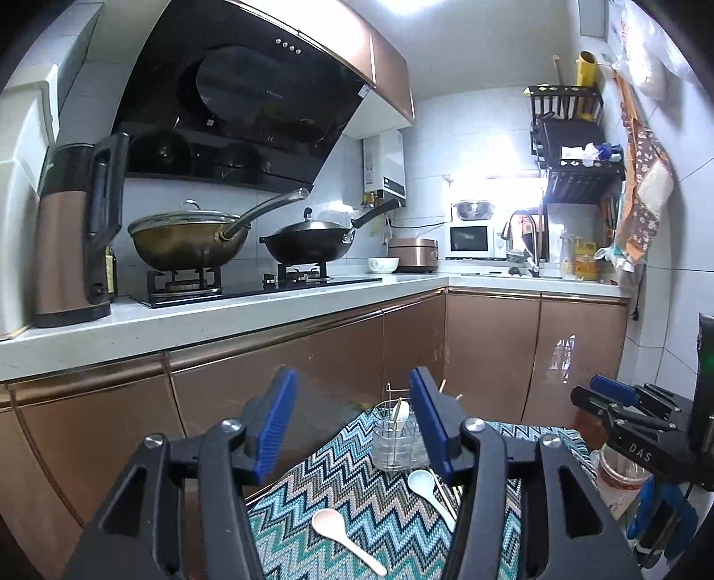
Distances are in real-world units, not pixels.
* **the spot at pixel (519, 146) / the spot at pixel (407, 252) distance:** 43.1in
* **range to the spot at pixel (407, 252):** 63.5in
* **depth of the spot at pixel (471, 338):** 46.7in
